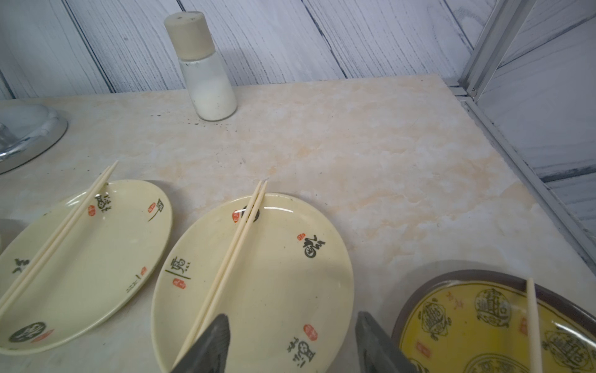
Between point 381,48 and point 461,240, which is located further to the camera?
point 381,48

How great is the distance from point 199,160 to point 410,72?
14.45 inches

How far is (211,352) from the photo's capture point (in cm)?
7.5

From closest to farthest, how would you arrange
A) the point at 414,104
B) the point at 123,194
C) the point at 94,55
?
the point at 123,194, the point at 414,104, the point at 94,55

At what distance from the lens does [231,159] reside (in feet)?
0.872

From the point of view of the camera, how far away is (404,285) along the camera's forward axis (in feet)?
0.540

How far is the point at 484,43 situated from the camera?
31.6cm

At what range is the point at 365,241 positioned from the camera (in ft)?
0.621

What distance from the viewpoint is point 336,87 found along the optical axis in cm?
35.2

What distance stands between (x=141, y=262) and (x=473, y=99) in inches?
19.98

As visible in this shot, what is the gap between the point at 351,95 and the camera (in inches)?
13.22

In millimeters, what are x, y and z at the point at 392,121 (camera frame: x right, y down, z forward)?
(137, -99, 290)

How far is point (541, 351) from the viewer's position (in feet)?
0.402

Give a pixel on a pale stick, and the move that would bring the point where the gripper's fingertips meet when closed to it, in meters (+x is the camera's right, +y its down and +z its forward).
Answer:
(531, 322), offset (0.146, 0.020, 0.033)

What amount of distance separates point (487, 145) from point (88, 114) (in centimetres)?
59.6

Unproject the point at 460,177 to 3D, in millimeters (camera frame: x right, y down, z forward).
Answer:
(180, -21, 226)

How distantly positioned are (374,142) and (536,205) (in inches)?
6.39

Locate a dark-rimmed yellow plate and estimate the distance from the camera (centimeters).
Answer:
[458,336], 13.8 centimeters

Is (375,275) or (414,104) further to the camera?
(414,104)
